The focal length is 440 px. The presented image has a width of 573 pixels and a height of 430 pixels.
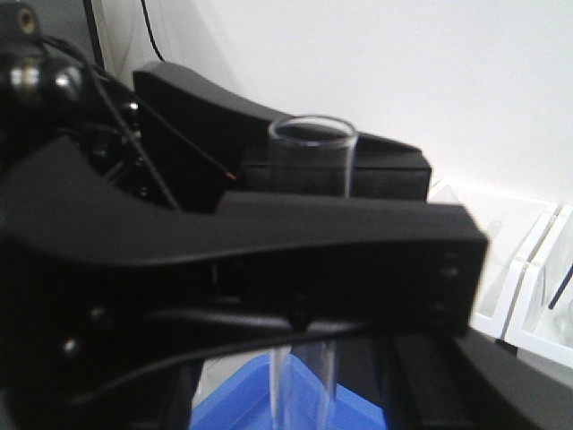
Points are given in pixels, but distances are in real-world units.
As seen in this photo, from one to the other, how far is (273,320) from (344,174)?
0.038 metres

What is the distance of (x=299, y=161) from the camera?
93 mm

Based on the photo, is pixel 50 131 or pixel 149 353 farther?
pixel 50 131

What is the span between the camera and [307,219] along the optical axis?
0.070 m

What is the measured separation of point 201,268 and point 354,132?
2.13 inches

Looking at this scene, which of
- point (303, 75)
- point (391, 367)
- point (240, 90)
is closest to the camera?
point (391, 367)

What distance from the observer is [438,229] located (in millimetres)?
66

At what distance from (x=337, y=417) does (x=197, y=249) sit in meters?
0.404

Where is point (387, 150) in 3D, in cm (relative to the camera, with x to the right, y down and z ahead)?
(3.1, -1.5, 13.4)

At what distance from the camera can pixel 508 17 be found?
1.812ft

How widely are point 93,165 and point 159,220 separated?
97 millimetres

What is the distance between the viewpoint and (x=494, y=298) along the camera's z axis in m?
0.499

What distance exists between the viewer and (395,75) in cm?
67.1

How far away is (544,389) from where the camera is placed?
6.9 centimetres

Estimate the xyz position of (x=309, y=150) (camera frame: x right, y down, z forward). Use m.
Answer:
(0.005, -0.011, 0.092)

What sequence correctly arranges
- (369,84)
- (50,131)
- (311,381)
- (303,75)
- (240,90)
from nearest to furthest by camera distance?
(311,381), (50,131), (369,84), (303,75), (240,90)

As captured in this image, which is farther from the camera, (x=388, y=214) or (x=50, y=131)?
(x=50, y=131)

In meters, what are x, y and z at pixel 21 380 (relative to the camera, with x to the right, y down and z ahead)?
(-0.037, 0.026, 0.064)

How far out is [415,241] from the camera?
0.063 m

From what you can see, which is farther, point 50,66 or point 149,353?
point 50,66

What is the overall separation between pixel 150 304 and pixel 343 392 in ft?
1.351

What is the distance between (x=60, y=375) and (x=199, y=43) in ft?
3.063

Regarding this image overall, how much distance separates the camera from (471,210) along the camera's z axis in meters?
0.647
